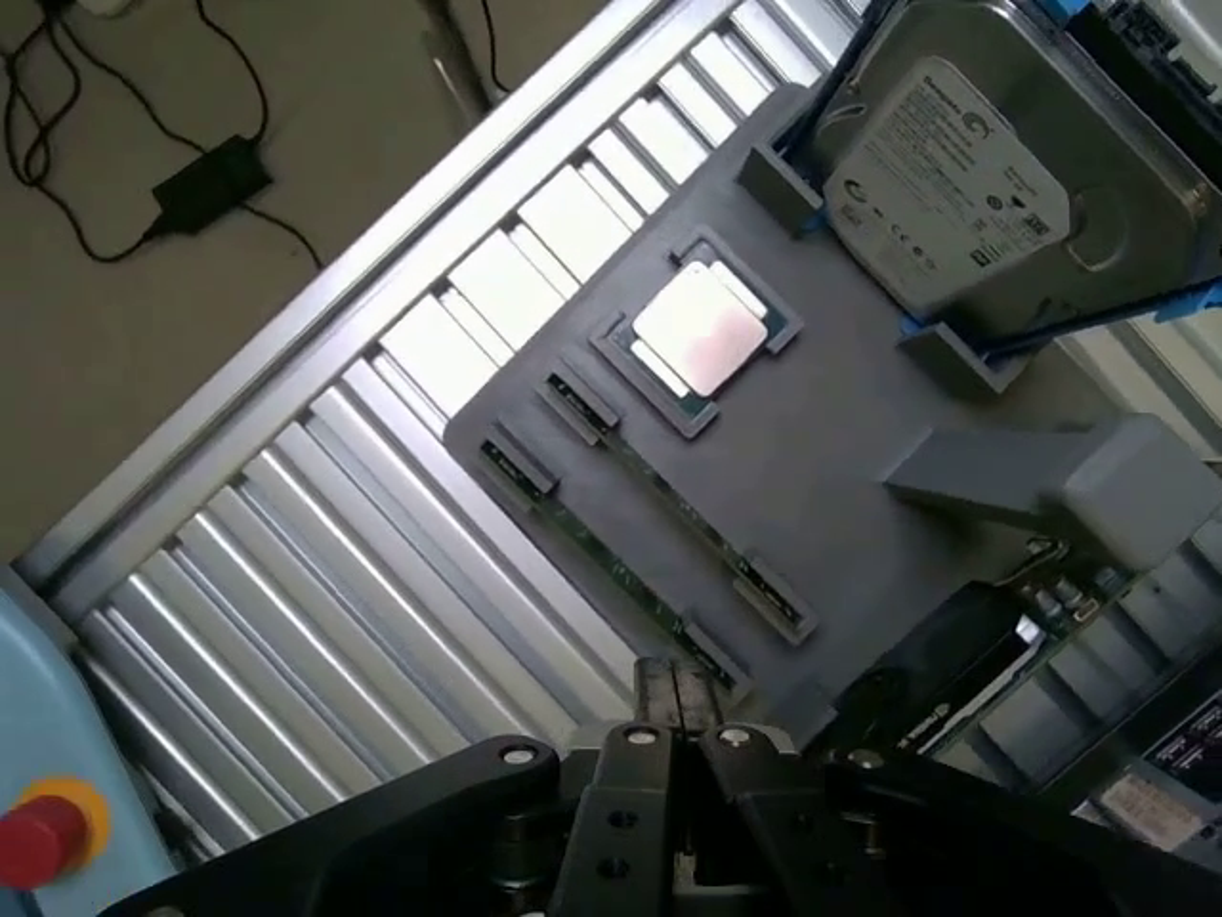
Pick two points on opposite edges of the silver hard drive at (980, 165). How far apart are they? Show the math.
Real span: about 9.8 cm
Opposite edges: (867, 48), (1117, 306)
Apparent span = sqrt((1117 - 867)^2 + (306 - 48)^2) = 359 px
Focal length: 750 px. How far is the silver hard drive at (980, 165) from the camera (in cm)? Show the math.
Depth = focal length * real span / apparent span = 750 * 9.8 / 359 = 20.5 cm
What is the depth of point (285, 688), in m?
0.326
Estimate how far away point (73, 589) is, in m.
0.324
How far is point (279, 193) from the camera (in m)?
1.193
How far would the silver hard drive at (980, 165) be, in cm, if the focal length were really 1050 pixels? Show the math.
Depth = focal length * real span / apparent span = 1050 * 9.8 / 359 = 28.7 cm
